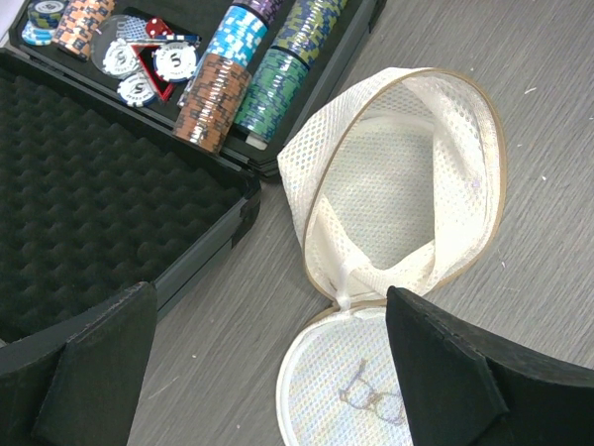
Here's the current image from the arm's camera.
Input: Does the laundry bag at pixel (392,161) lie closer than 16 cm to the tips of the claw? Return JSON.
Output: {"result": false}
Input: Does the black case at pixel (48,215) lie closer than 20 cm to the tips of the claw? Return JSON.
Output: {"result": false}
